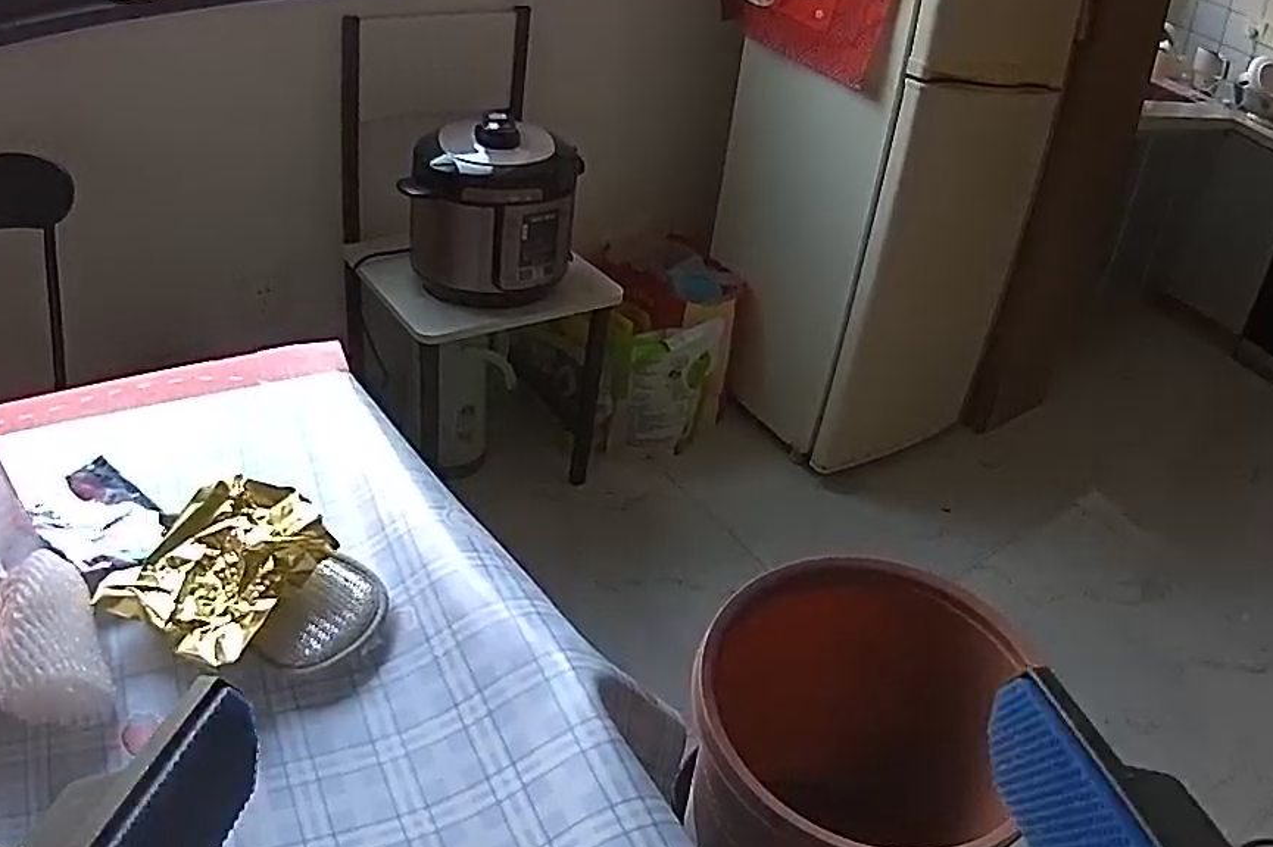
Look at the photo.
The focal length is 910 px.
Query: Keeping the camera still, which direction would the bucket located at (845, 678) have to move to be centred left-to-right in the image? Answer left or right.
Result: left
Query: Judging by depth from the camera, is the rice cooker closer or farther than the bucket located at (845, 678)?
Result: farther
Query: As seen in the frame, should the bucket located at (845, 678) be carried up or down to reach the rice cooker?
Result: up
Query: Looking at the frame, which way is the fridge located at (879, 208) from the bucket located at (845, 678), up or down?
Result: up
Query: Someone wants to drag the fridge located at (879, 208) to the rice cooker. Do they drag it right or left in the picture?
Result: left
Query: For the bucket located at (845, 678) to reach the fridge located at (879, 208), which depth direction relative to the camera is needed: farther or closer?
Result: farther
